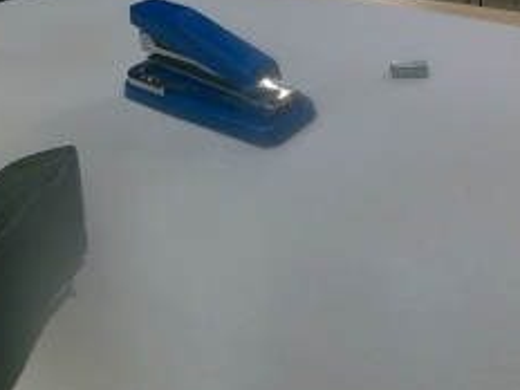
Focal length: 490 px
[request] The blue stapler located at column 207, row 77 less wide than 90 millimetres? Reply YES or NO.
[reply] YES
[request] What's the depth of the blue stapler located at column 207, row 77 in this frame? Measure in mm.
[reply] It's about 301 millimetres away.
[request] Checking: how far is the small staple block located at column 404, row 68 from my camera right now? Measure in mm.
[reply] It's 333 millimetres away.
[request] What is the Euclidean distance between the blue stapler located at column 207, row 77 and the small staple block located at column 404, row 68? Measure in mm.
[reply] 135 millimetres
